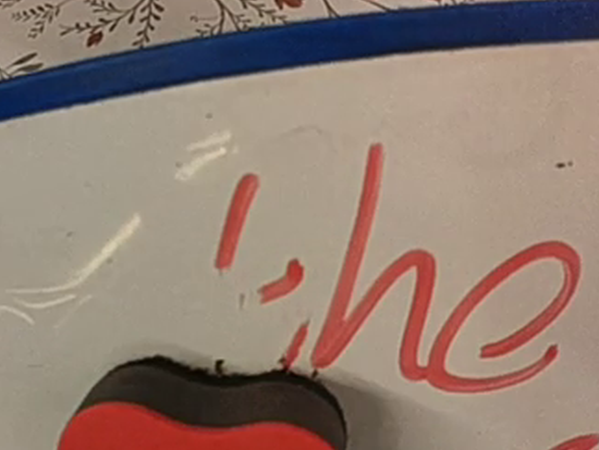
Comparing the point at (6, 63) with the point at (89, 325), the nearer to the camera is the point at (89, 325).
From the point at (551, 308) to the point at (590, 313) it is 0.7 cm.
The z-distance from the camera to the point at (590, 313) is 8.8 cm.
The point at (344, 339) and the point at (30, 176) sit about 4.9 cm from each other.
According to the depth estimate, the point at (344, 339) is 8.8 cm from the camera.
